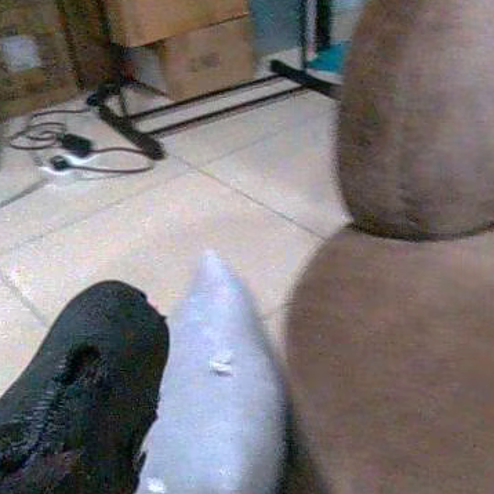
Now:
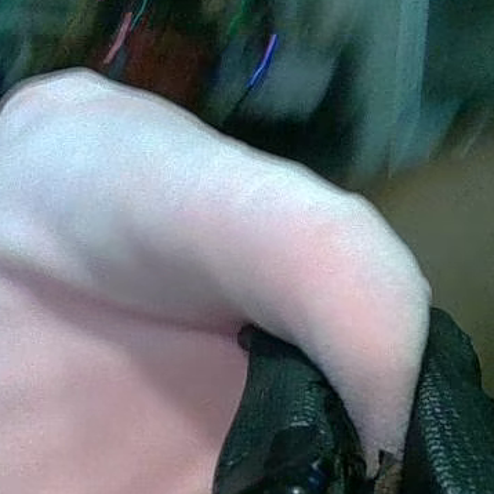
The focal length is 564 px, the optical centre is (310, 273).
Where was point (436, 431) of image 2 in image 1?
on the gripper
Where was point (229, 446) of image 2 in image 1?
on the gripper
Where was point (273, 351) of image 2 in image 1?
on the gripper
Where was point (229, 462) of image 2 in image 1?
on the gripper
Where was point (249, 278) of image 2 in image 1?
out of view
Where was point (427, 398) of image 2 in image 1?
on the gripper
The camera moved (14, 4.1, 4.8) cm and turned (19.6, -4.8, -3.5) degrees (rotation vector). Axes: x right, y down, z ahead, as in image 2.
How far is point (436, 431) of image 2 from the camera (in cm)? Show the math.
In image 1: it moves with the camera, so can't triangulate
Depth ≈ 6.1 cm
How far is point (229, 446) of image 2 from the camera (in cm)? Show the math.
In image 1: it moves with the camera, so can't triangulate
Depth ≈ 6.4 cm
